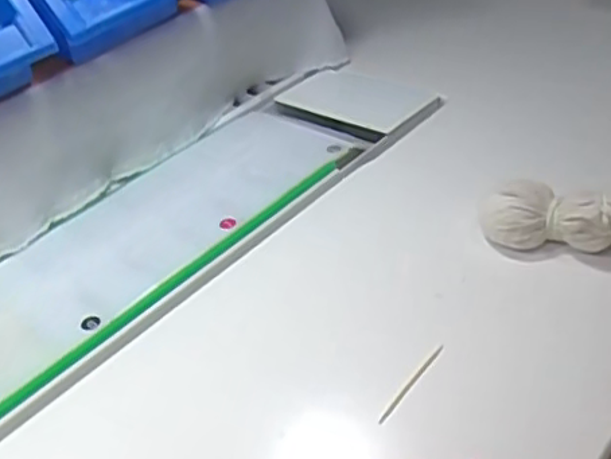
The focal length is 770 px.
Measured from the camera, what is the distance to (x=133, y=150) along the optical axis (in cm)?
59.8

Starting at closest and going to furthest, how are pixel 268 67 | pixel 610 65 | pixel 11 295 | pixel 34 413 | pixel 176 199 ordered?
pixel 34 413 → pixel 11 295 → pixel 176 199 → pixel 268 67 → pixel 610 65

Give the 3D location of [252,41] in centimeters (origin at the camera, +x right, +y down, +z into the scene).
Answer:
(-4.6, -16.4, 66.0)

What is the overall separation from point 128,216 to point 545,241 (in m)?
0.285

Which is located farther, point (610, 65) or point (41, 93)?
point (610, 65)

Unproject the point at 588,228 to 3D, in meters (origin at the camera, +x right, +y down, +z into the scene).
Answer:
(0.167, -0.001, 0.447)

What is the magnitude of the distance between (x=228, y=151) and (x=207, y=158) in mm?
17

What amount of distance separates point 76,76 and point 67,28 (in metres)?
0.044

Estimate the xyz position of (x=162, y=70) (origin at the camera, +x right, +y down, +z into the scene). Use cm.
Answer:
(-11.0, -12.3, 58.9)

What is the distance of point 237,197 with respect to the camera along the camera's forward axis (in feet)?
1.815

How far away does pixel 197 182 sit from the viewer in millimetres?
573

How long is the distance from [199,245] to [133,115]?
5.26 inches

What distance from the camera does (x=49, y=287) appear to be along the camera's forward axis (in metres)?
0.489

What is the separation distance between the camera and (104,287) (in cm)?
48.4

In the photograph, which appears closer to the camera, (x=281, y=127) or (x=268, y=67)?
(x=281, y=127)

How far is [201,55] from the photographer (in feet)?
2.054

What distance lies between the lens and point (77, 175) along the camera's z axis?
22.29 inches

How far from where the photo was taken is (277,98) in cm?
69.3

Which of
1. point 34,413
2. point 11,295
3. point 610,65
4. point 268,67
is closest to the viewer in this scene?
point 34,413

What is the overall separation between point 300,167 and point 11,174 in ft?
0.676

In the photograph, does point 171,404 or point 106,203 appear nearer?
point 106,203

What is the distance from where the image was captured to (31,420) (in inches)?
16.10

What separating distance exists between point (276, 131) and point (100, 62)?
153 mm
